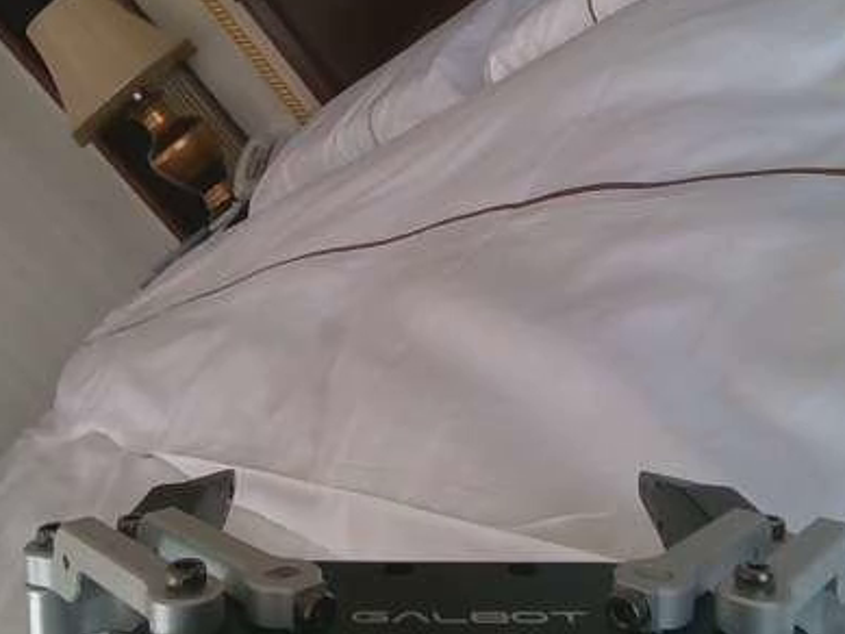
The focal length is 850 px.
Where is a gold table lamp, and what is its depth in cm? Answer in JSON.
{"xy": [111, 59], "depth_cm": 223.6}
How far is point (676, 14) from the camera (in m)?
0.484
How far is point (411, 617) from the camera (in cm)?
12.3
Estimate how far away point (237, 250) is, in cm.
95.5
